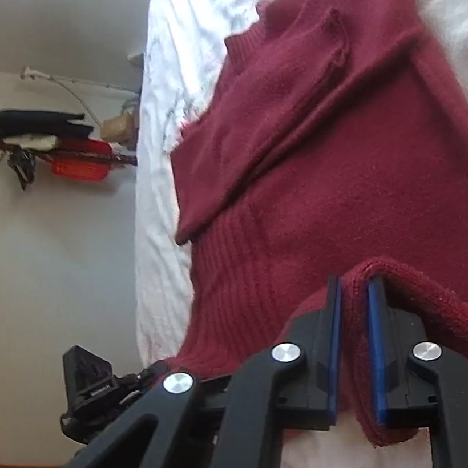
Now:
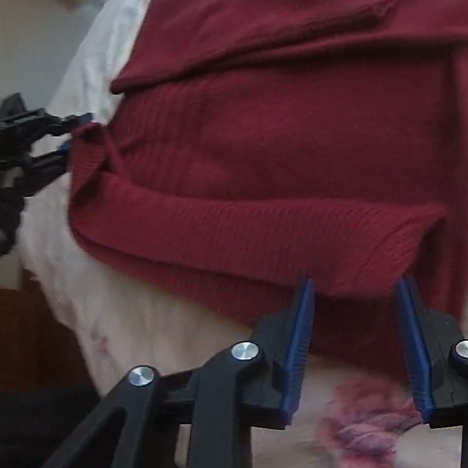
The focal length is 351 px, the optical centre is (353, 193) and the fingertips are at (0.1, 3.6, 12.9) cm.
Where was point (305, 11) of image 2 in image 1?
[288, 96]
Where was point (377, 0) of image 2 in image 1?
[333, 53]
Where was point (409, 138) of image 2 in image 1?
[418, 148]
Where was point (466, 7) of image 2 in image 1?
[397, 12]
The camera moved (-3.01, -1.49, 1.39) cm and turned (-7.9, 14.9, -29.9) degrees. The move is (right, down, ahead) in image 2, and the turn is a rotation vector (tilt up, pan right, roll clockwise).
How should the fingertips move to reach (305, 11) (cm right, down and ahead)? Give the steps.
In image 1: (288, 96)
Lens distortion: too large to triangulate
Estimated depth: about 26.3 cm
Right of the camera: about -4.1 cm
Down from the camera: about -15.2 cm
From the fingertips = (right, down, depth) - fingertips = (-4.1, -15.2, 26.3) - (0.1, 3.6, 12.9) = (-4.2, -18.8, 13.4) cm
Between the fingers? no
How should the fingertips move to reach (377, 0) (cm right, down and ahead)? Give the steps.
In image 1: (333, 53)
Lens distortion: large, but it mostly cancels out here
Corrected for the turn = (333, 53) rotated by (7.9, -14.9, 29.9) degrees = (332, -23)
Parallax in x = 332 - 377 = -45 px
Pixels from centre = 332 - 353 = -21 px
Depth = (focal length * move right - pixels from centre * move ahead) / parallax = (351 * (-3.01) - (-21) * 1.39) / (-45) = (-1056.51 - (-29.19)) / (-45) = -1027.32 / (-45) = 22.8 cm
Right of the camera: about 1.7 cm
Down from the camera: about -14.1 cm
From the fingertips = (right, down, depth) - fingertips = (1.7, -14.1, 22.8) - (0.1, 3.6, 12.9) = (1.6, -17.7, 9.9) cm
Between the fingers? no
